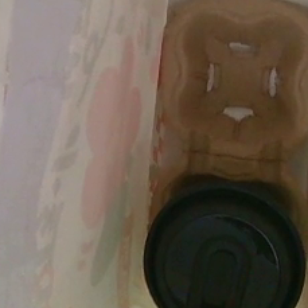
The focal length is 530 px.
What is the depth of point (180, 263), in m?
0.286
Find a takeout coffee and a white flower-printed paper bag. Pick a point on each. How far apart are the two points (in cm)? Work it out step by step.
Takeout coffee: at (225, 261), depth ≈ 28.0 cm
White flower-printed paper bag: at (69, 116), depth ≈ 21.9 cm
Difference in the image plane ≈ 10.8 cm
Depth difference = 28.0 − 21.9 = 6.1 cm
Total distance = √(difference in the image plane² + depth difference²) = √(10.8² + 6.1²) = 12.4 cm
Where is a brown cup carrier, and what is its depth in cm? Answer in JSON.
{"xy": [241, 69], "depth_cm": 38.4}
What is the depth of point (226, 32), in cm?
38.1
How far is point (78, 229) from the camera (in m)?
0.248
